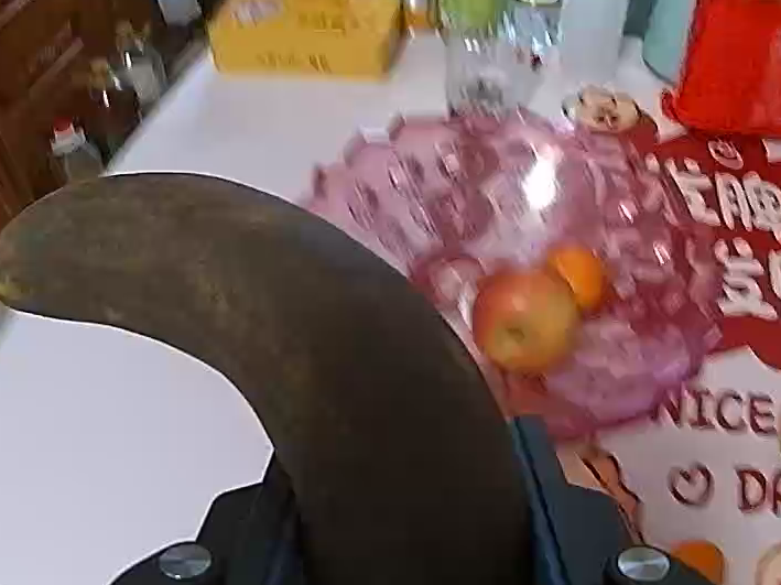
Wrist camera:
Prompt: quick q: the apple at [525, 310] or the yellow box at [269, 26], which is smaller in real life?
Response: The apple.

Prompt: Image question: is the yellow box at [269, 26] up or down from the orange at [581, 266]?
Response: Up.

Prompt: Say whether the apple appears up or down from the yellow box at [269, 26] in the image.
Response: Down.

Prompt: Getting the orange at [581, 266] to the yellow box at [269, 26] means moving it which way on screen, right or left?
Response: Left.

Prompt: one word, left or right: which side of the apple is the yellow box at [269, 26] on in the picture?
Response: Left.

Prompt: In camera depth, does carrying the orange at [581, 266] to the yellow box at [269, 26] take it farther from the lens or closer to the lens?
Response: Farther.

